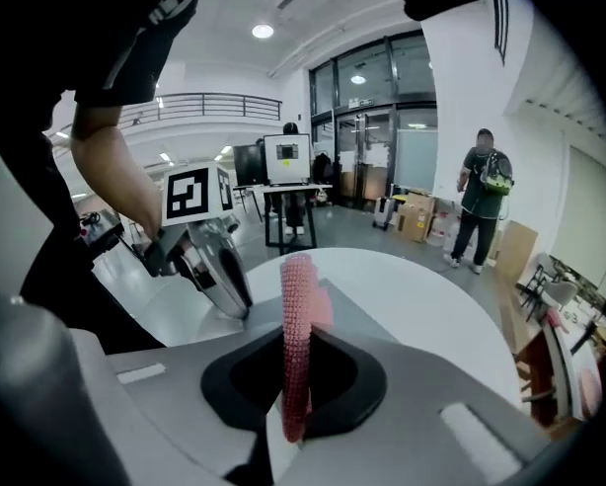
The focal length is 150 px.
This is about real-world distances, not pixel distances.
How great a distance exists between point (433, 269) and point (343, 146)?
151.06 inches

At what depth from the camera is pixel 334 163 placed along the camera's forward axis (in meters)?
4.083

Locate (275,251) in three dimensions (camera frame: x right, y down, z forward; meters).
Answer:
(-0.350, 0.109, 1.890)

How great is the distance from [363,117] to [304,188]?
3.519 m

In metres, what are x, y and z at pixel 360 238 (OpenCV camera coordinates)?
(0.918, -0.071, 2.287)

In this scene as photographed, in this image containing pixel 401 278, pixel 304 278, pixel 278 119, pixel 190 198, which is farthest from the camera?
pixel 278 119

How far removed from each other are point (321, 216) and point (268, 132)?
3.808m

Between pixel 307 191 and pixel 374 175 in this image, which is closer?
pixel 307 191

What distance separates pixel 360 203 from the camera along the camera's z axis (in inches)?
153.87

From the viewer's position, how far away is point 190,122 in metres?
2.840

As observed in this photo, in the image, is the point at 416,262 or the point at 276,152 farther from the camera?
the point at 416,262

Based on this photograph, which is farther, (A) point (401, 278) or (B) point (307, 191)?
(B) point (307, 191)

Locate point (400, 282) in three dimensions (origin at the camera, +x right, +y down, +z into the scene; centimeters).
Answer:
(20.7, 8.2, 28.1)

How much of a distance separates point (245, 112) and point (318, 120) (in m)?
2.471

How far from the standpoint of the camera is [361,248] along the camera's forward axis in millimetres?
1996

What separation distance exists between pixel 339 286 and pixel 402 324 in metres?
0.125

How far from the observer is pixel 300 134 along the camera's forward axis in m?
1.263

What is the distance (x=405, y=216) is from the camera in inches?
86.81

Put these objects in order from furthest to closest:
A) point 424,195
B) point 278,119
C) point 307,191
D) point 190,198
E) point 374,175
point 278,119 → point 374,175 → point 424,195 → point 307,191 → point 190,198

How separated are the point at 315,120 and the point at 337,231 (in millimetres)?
4134

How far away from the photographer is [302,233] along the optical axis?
2365mm

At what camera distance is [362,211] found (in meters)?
3.781

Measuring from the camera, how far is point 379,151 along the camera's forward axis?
308.9 cm
